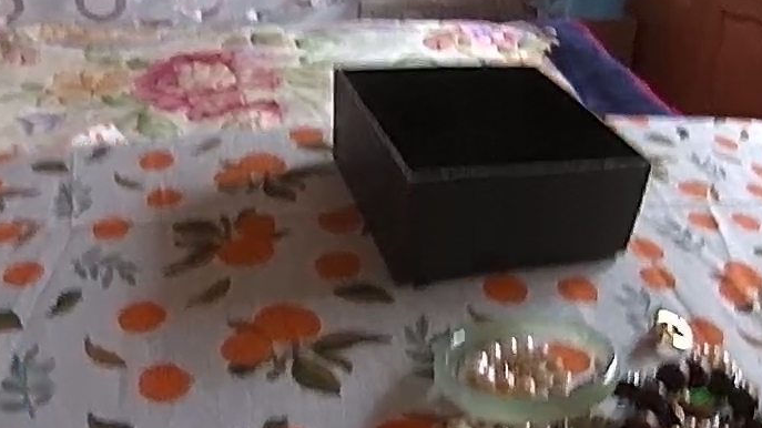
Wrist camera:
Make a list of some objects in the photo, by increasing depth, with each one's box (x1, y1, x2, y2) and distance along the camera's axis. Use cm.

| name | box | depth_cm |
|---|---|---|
| pale green jade bangle | [434, 314, 618, 427] | 25.6 |
| black open box | [334, 68, 650, 285] | 27.3 |

